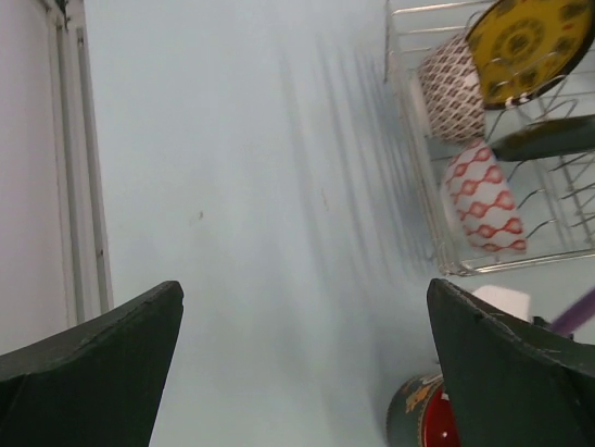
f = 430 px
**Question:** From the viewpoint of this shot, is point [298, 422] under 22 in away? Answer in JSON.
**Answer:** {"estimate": true}

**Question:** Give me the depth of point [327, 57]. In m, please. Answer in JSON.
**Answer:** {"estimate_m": 0.546}

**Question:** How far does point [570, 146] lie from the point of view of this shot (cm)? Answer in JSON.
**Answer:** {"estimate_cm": 32.7}

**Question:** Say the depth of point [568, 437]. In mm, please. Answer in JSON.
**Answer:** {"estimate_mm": 69}

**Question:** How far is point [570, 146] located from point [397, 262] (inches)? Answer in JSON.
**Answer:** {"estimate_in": 7.8}

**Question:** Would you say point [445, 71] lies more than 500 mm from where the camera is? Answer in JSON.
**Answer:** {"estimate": false}

